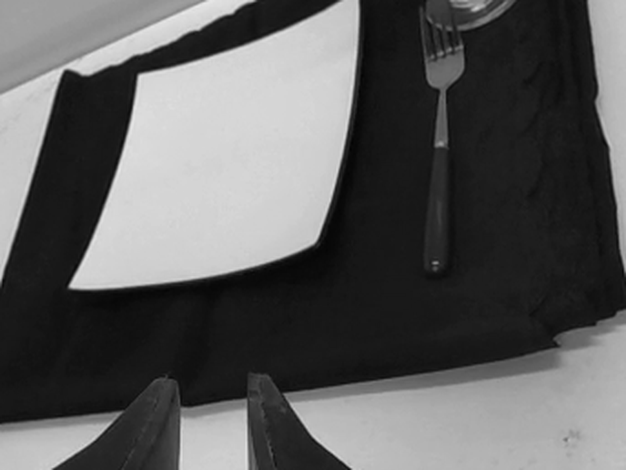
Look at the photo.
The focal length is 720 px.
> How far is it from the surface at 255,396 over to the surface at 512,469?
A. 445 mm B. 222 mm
B. 222 mm
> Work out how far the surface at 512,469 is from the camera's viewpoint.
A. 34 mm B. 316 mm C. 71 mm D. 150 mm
B. 316 mm
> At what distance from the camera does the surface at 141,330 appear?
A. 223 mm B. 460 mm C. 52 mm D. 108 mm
B. 460 mm
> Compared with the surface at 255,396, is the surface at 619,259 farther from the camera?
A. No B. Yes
B. Yes
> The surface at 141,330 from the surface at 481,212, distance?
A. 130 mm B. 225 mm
B. 225 mm
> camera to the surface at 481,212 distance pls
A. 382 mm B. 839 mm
A. 382 mm
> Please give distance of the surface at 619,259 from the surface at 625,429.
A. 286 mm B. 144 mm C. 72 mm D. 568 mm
C. 72 mm
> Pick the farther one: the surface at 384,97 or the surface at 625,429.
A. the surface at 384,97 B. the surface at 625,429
A. the surface at 384,97
